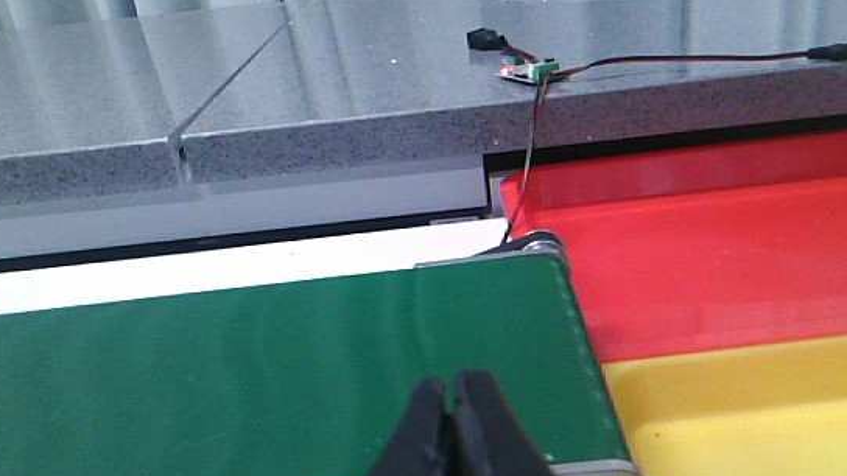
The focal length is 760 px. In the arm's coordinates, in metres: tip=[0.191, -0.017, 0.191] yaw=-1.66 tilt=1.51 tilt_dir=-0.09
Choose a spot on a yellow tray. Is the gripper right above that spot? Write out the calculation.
Yellow tray: pixel (794, 458)
Going straight down, the gripper lands: below the image
Offset right in the image ≈ 0.134 m
Offset up in the image ≈ 0.179 m
Image right, in the arm's axes = (cos(yaw), sin(yaw)) = (cos(-1.66), sin(-1.66)) = (-0.089, -0.996)
Image up, in the arm's axes = (-sin(yaw), cos(yaw)) = (0.996, -0.089)
Move = offset right · image right + offset up · image up = 0.134 · (-0.089, -0.996) + 0.179 · (0.996, -0.089) = (0.166, -0.149) m
Target = tip + move = (0.191, -0.017) + (0.166, -0.149) = (0.357, -0.166) m
Distance to move = √(0.166² + (-0.149)²) = 0.223 m
Lined up (within 0.02 m)? 0.223 ≥ 0.02, so no
